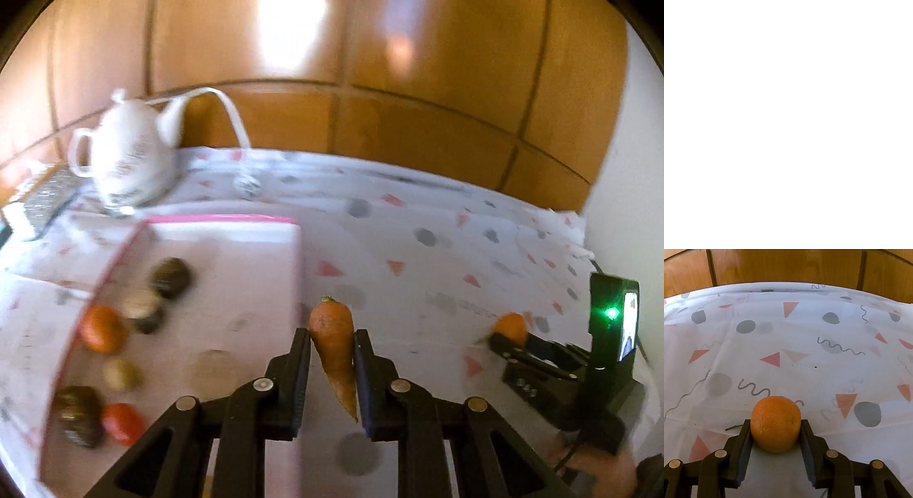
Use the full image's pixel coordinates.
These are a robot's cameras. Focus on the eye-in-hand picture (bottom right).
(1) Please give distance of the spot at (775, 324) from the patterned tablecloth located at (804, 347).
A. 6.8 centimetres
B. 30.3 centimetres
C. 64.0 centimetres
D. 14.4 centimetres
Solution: A. 6.8 centimetres
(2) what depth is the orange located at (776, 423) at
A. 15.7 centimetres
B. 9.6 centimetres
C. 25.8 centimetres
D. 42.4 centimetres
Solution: B. 9.6 centimetres
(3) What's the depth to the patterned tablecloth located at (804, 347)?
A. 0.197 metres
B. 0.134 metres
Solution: A. 0.197 metres
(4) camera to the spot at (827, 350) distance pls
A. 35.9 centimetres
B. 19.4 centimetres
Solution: B. 19.4 centimetres
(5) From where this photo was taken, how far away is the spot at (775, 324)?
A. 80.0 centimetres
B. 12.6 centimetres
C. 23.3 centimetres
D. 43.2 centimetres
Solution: C. 23.3 centimetres
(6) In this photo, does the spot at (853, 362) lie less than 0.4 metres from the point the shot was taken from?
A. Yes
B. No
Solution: A. Yes
